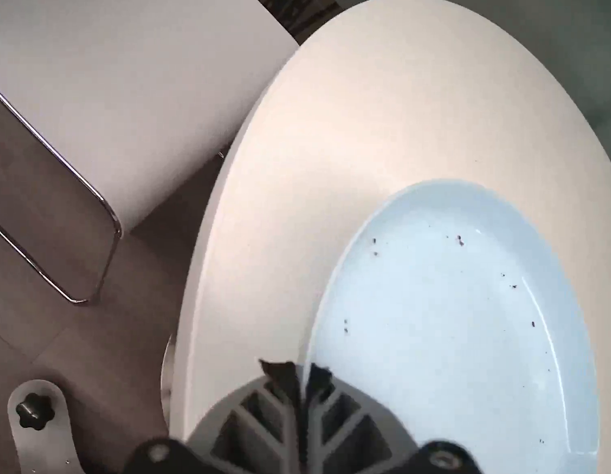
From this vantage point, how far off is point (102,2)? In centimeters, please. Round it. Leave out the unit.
51

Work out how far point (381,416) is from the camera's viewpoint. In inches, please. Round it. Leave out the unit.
3

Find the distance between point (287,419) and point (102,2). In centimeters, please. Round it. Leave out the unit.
63

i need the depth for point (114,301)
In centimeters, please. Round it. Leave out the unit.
84

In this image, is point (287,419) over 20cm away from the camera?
nope

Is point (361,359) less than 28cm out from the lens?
yep

